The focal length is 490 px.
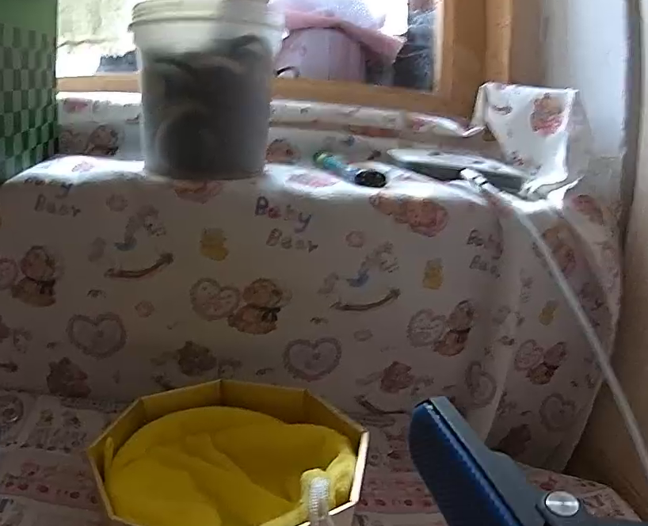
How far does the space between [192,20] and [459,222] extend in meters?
0.190

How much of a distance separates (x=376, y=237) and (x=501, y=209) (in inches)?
3.28

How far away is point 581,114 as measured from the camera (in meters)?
0.315

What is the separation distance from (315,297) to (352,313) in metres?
0.026

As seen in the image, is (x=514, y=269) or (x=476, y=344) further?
(x=476, y=344)

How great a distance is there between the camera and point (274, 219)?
0.845 ft

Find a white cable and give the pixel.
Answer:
[580,311]

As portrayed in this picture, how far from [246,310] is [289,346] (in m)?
0.037

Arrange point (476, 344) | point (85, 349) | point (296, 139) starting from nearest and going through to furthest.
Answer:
1. point (85, 349)
2. point (476, 344)
3. point (296, 139)

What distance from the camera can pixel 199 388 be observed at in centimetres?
24.9

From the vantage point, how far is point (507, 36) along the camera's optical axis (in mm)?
378

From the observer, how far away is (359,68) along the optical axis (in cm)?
47.0

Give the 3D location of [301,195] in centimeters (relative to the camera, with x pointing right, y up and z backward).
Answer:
(-1.2, 3.6, -26.1)

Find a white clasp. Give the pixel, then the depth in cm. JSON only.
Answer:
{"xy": [321, 516], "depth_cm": 15.6}

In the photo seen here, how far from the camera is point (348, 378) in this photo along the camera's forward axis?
12.12 inches

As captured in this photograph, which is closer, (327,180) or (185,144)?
(185,144)

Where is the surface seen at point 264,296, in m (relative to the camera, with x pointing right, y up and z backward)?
(-0.034, -0.019, -0.277)

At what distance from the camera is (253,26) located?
24.6 cm

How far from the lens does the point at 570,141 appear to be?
1.033 ft
